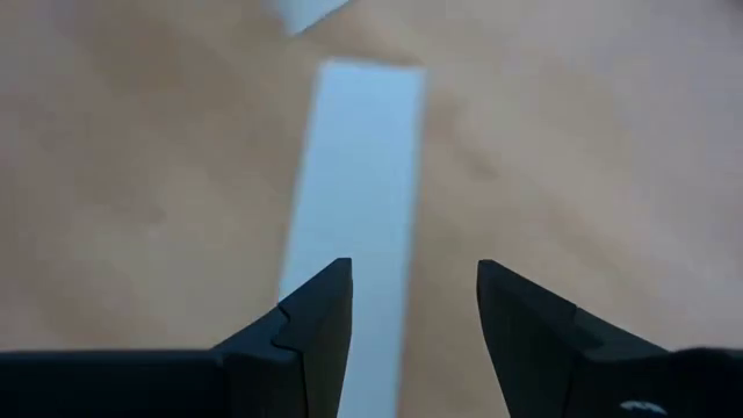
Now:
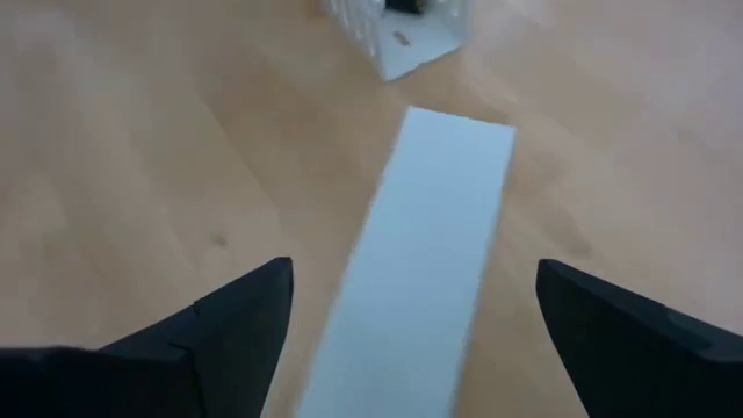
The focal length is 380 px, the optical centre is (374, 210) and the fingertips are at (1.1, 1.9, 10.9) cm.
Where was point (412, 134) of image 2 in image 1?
[332, 90]
